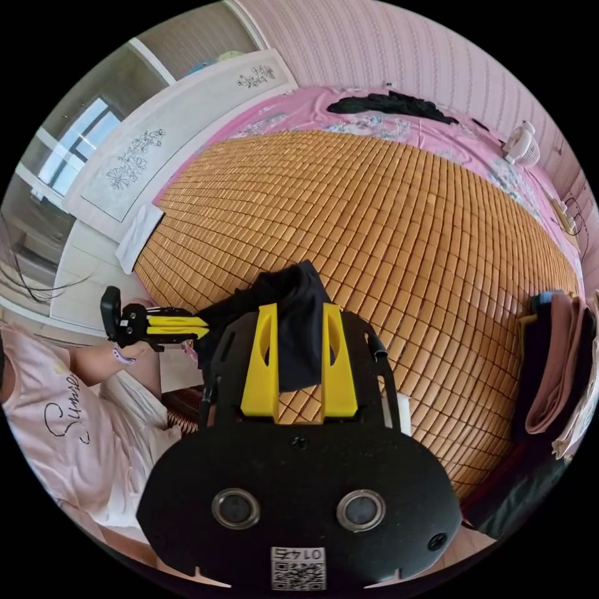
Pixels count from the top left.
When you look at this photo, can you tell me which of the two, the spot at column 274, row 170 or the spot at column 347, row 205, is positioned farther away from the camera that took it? The spot at column 274, row 170.
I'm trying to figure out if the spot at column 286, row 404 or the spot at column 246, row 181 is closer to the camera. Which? The spot at column 286, row 404.
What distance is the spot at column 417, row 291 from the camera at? 0.295 metres.
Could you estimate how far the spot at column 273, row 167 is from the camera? 0.505 metres.
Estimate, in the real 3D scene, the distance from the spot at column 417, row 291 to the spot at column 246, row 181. 0.633 metres.
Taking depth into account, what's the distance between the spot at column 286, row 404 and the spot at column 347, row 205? 0.473 metres.
